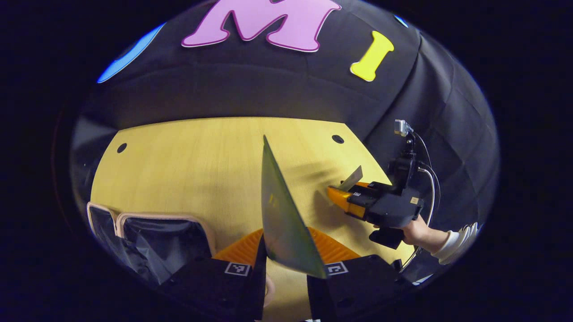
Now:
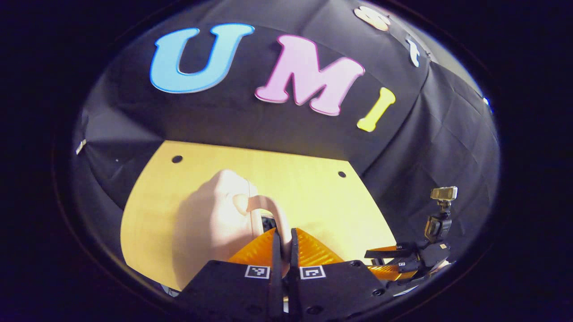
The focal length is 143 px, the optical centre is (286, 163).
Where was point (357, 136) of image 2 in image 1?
[351, 87]
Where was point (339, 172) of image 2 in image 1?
[334, 137]
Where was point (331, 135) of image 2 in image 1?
[313, 83]
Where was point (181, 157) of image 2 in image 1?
[125, 145]
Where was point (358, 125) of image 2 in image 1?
[352, 70]
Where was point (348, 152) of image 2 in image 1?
[342, 111]
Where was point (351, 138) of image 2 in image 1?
[345, 89]
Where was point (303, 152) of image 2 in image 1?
[276, 114]
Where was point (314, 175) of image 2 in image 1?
[295, 145]
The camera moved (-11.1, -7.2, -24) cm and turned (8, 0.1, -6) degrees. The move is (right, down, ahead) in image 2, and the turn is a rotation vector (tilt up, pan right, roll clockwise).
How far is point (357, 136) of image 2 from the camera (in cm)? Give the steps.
Match in image 1: (351, 87)
Lens distortion: too large to triangulate
Depth: about 71.8 cm
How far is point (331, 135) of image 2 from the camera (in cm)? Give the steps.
Match in image 1: (313, 83)
Lens distortion: too large to triangulate
Depth: about 68.5 cm
